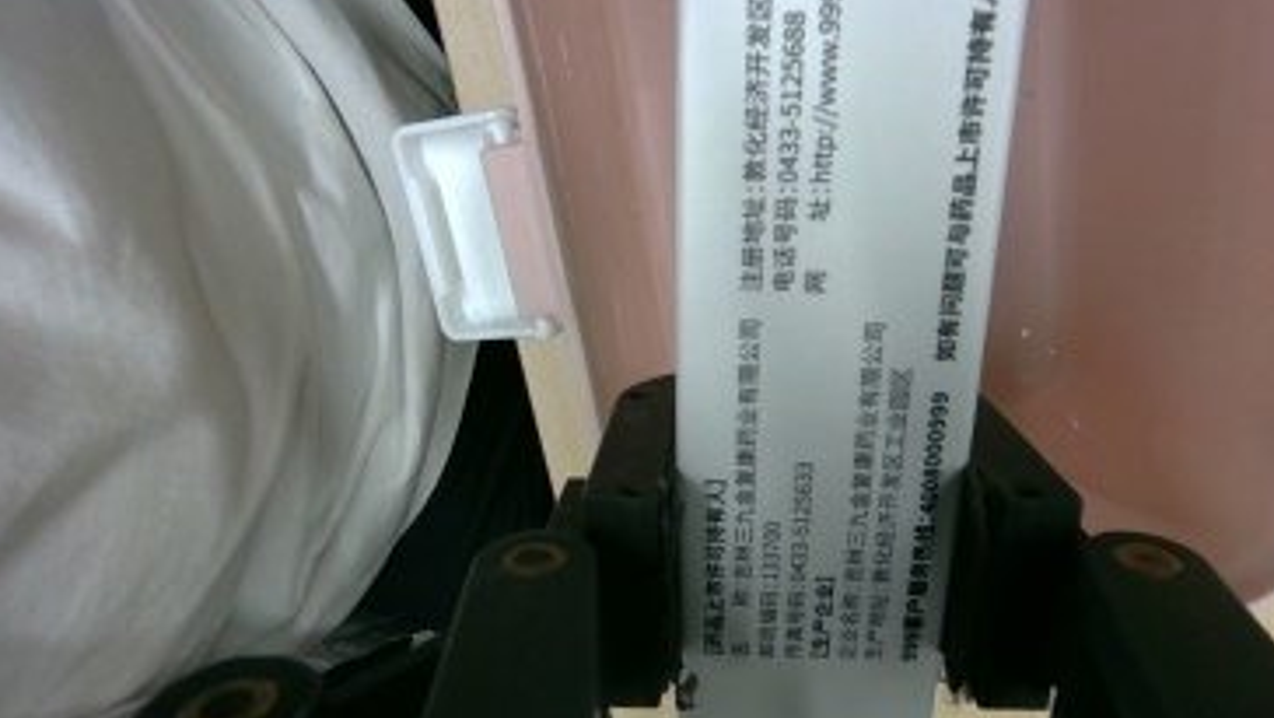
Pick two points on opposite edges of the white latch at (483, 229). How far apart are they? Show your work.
Real size ≈ 4.5 cm
Edges: (453, 116), (513, 336)
Size in the image = sqrt((513 - 453)^2 + (336 - 116)^2) = 228 px
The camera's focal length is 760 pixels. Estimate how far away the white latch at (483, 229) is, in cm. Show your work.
Depth = focal length * real size / size in the image = 760 * 4.5 / 228 = 15.0 cm
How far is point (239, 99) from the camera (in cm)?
25.0
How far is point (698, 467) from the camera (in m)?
0.080
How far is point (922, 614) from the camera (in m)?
0.084
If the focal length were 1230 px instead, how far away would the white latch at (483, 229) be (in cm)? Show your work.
Depth = focal length * real size / size in the image = 1230 * 4.5 / 228 = 24.3 cm
